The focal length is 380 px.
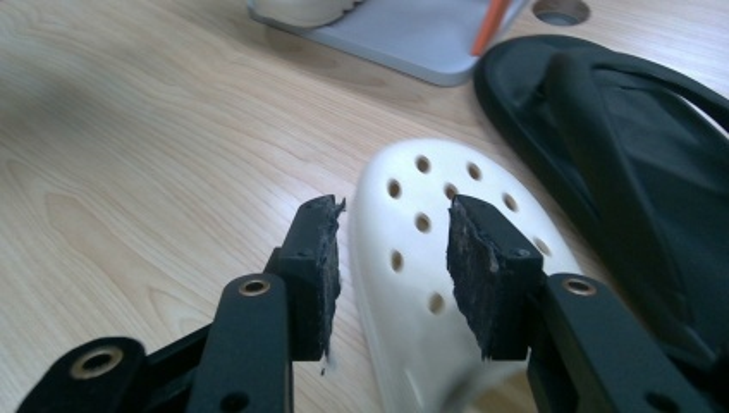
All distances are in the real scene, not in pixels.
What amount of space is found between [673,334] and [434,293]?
0.127 metres

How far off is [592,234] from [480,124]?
11.0cm

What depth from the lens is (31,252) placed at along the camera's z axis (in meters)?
0.248

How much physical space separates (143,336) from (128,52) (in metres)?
0.286

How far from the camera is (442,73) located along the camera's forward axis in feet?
0.945

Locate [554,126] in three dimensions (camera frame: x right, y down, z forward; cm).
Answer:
(12.1, -5.1, 23.6)

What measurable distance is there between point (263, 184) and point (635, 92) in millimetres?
233

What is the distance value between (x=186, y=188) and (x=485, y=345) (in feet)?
0.797

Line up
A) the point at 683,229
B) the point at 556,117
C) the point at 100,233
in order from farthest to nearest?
1. the point at 100,233
2. the point at 556,117
3. the point at 683,229

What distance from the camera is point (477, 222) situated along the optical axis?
87 millimetres

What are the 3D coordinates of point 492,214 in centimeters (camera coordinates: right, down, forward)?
(3.1, 0.2, 9.0)

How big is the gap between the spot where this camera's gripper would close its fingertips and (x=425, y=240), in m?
0.043

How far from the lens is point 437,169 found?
0.174m

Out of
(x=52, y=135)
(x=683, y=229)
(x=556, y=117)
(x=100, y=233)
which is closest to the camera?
(x=683, y=229)

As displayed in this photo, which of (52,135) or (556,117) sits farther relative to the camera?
(52,135)

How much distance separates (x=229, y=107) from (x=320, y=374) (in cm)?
21.9

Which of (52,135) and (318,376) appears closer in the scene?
(318,376)

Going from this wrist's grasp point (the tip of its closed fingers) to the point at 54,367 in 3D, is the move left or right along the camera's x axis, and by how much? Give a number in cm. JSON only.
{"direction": "left", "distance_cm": 5.3}

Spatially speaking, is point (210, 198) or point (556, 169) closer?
point (556, 169)

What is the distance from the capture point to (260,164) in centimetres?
27.0

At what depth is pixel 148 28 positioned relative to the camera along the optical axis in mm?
377

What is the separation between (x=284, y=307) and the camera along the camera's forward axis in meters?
0.065

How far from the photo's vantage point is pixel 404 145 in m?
0.185

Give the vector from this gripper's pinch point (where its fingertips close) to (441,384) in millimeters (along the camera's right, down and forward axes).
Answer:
(16, 51, 7)

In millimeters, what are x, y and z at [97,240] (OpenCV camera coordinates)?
(-178, 23, 248)

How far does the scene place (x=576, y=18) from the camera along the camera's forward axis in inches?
13.28

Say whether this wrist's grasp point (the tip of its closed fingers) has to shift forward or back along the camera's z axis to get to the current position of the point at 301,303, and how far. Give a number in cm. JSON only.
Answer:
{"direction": "back", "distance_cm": 3.7}
